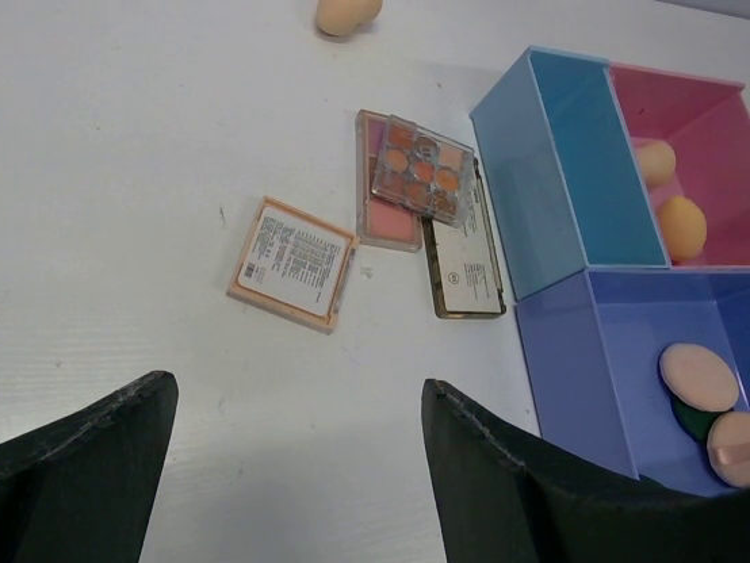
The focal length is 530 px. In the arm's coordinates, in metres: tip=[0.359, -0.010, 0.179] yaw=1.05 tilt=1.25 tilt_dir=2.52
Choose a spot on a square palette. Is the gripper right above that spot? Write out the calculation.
Square palette: pixel (423, 175)
Where the gripper would land: (213, 455)
Offset right in the picture ≈ 0.128 m
Offset up in the picture ≈ 0.198 m
Picture right, in the arm's axes = (cos(yaw), sin(yaw)) = (cos(1.05), sin(1.05)) = (0.498, 0.867)
Picture up, in the arm's axes = (-sin(yaw), cos(yaw)) = (-0.867, 0.498)
Move = offset right × picture right + offset up × picture up = 0.128 × (0.498, 0.867) + 0.198 × (-0.867, 0.498) = (-0.108, 0.210) m
Goal = tip + move = (0.359, -0.010) + (-0.108, 0.210) = (0.251, 0.200) m
Distance to move = √((-0.108)² + 0.210²) = 0.236 m
Lined up (within 0.02 m)? 0.236 ≥ 0.02, so no
